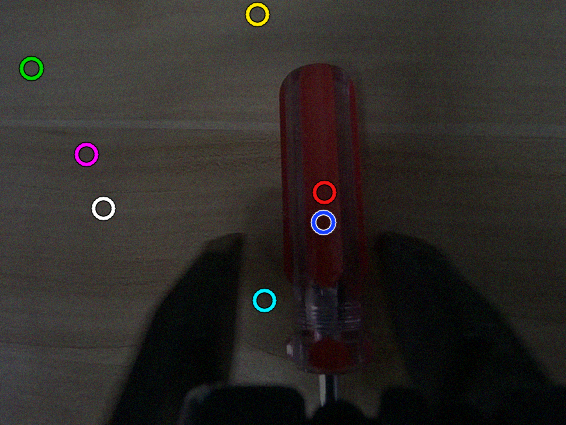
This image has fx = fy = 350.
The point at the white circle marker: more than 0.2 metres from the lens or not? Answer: No.
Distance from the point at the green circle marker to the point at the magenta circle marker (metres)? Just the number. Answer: 0.049
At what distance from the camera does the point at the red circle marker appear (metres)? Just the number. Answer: 0.094
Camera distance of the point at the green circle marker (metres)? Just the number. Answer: 0.141
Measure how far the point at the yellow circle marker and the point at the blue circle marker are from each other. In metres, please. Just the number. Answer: 0.088
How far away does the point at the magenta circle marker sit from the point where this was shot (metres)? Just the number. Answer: 0.129
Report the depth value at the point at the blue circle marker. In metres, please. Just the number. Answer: 0.093
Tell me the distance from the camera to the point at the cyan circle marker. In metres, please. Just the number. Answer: 0.110
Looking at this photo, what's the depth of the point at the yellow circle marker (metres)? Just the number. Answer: 0.130
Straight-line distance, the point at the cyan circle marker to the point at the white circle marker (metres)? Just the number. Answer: 0.067
